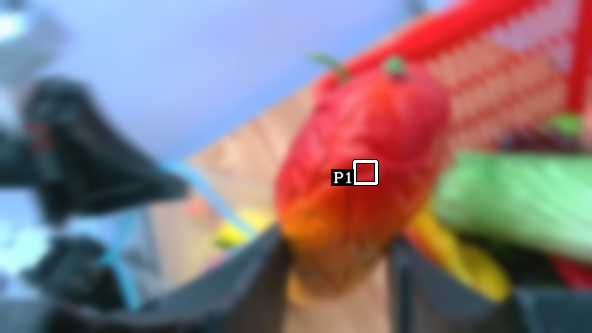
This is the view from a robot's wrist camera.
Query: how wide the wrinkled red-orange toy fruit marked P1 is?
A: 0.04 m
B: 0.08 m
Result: A: 0.04 m
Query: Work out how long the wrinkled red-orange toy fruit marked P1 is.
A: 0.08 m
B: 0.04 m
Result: A: 0.08 m
